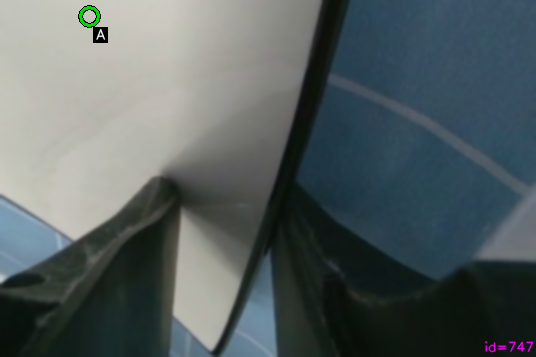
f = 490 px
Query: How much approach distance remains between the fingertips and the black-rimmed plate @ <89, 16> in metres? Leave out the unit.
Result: 0.02
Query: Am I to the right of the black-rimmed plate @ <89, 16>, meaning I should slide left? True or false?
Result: True.
